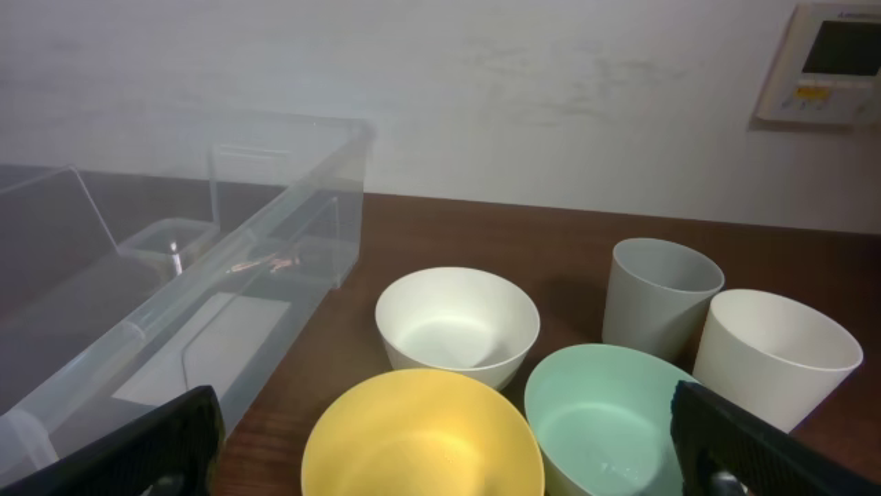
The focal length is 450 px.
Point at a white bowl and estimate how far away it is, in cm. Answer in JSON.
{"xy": [457, 317], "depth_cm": 38.0}
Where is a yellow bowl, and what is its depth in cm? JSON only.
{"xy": [420, 434], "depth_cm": 27.9}
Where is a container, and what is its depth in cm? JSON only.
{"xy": [182, 208], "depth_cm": 50.3}
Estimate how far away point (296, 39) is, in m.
0.543
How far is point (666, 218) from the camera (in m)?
0.605
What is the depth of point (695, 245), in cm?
54.1
